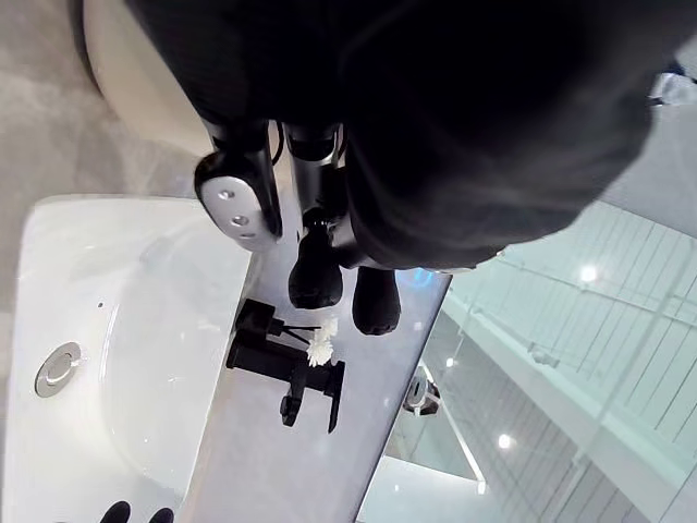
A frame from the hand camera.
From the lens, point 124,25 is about fourteen centimetres away.
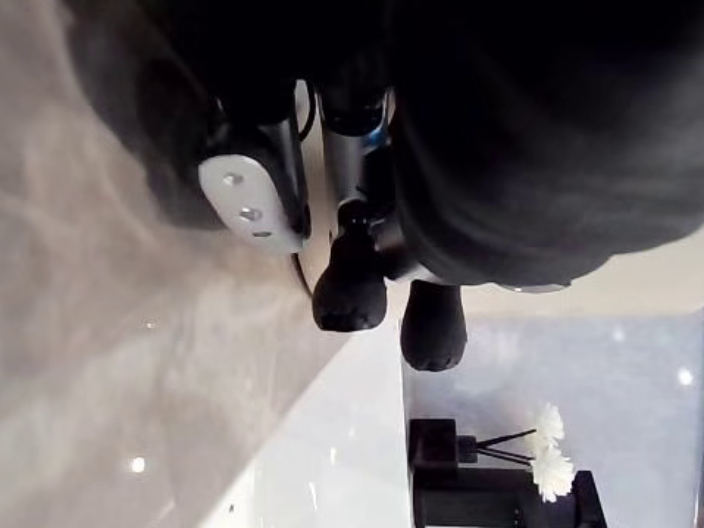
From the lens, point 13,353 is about eight centimetres away.
